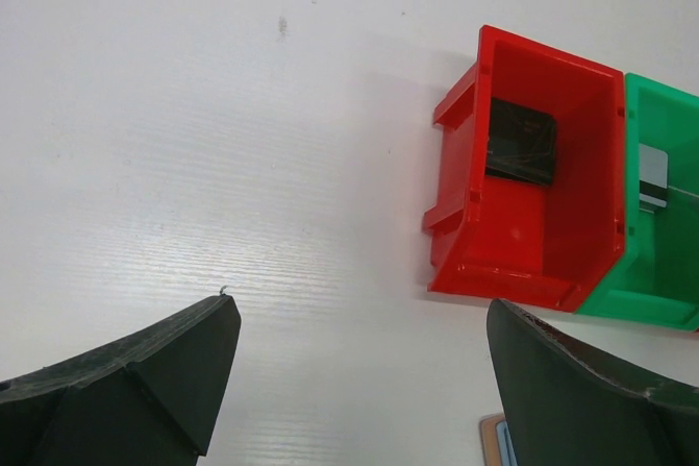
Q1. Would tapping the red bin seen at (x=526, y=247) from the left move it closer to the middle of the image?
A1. no

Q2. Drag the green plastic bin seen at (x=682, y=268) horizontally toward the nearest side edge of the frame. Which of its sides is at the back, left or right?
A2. left

